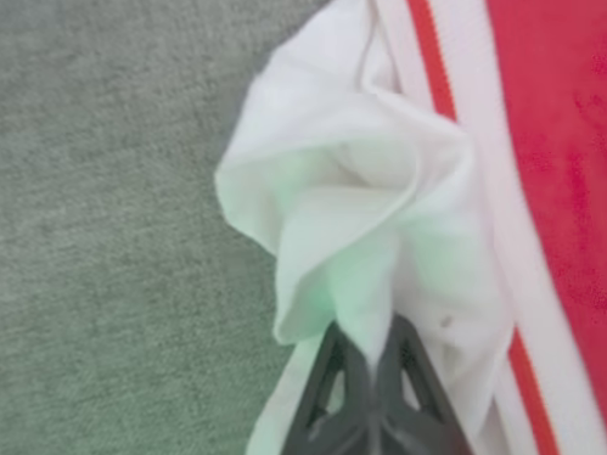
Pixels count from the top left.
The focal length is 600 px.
distance camera to point (521,56): 126 millimetres
point (134,302) depth: 129 millimetres
lens-to-point (89,94) distance: 130 millimetres
point (94,271) range from camera: 129 millimetres
point (65,206) camera depth: 129 millimetres
